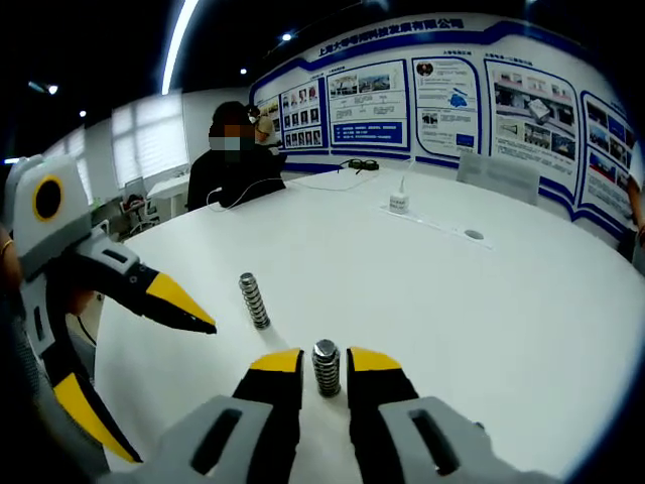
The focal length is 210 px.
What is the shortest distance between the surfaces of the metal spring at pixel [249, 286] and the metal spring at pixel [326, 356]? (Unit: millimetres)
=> approx. 82 mm
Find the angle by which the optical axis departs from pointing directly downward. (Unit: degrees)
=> approx. 63°
